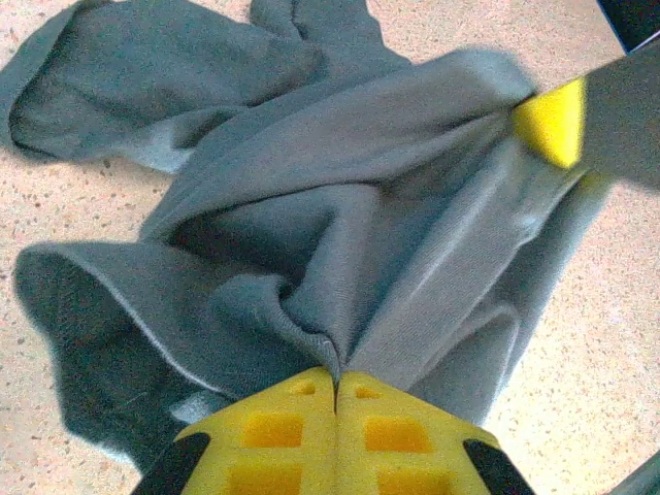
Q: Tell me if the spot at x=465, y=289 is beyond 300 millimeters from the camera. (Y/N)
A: N
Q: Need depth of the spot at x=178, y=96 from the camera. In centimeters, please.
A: 22.3 centimeters
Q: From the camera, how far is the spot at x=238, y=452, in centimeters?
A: 6.1 centimeters
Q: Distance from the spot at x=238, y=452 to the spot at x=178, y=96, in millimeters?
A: 211 millimeters
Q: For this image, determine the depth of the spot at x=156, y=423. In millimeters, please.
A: 158 millimeters
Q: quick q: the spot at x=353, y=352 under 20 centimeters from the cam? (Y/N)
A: Y
